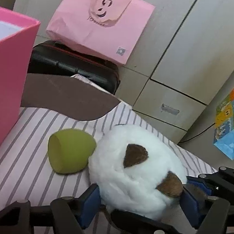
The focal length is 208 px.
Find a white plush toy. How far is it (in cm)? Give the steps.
Position in the image: (136, 171)
Opposite edges: (93, 151), (178, 196)
Apparent size = sqrt((178 - 93)^2 + (196 - 151)^2) = 96 px
Physical size: about 7.1 cm
Depth = focal length * physical size / apparent size = 208 * 7.1 / 96 = 15.4 cm
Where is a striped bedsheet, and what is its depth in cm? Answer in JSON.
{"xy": [6, 168], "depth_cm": 15.4}
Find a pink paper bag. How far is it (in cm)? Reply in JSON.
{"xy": [103, 19], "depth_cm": 61.9}
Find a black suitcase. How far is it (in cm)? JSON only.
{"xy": [75, 63], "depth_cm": 65.2}
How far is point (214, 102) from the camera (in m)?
1.010
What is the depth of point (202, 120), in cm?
109.3
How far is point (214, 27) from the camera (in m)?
0.757
